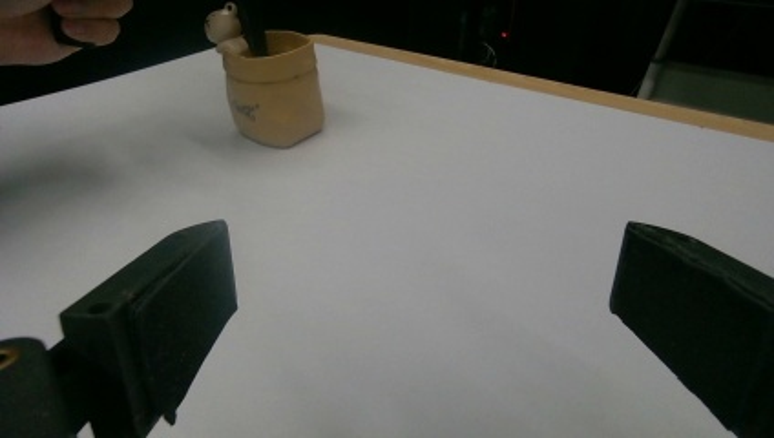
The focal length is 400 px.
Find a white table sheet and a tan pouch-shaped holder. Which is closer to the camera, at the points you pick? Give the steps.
White table sheet: at (426, 227), depth ≈ 25.3 cm
Tan pouch-shaped holder: at (272, 83), depth ≈ 30.5 cm
Depths: 25.3 < 30.5
Closer: white table sheet
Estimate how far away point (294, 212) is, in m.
0.269
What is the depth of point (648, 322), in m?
0.081
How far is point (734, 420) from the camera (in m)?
0.065
